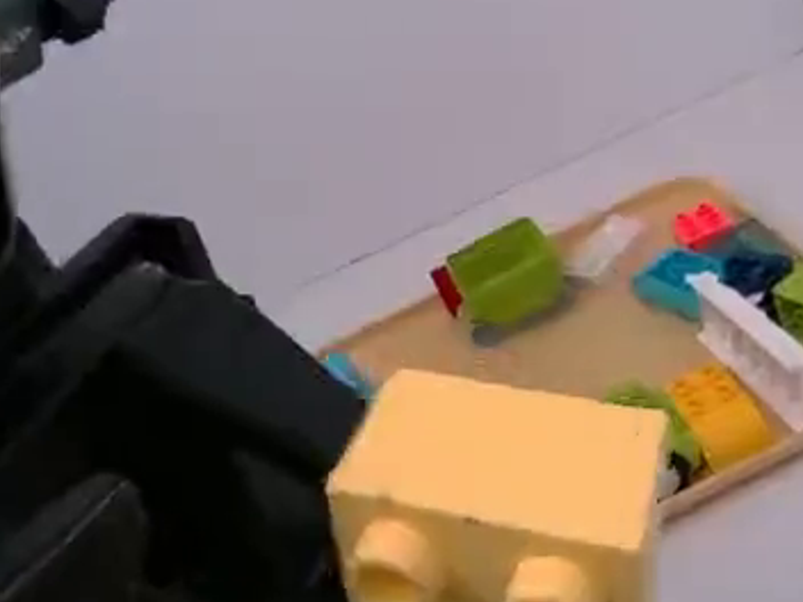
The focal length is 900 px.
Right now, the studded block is 1 cm from the gripper tips.
